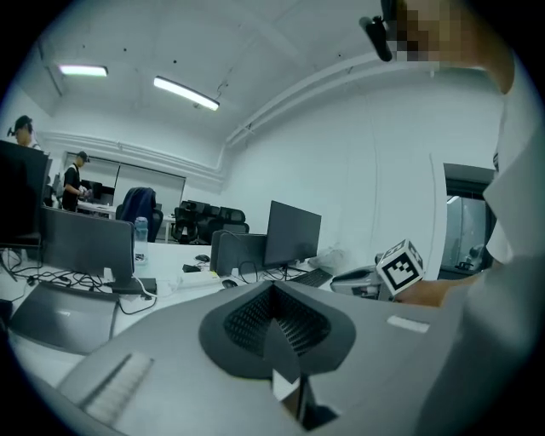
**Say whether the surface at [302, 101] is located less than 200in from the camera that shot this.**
yes

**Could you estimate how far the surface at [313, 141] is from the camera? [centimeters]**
148.3

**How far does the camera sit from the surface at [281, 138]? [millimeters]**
1962

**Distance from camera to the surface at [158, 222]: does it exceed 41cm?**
yes

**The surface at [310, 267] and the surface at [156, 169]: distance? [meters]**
3.775

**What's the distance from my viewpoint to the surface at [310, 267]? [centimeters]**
102.3

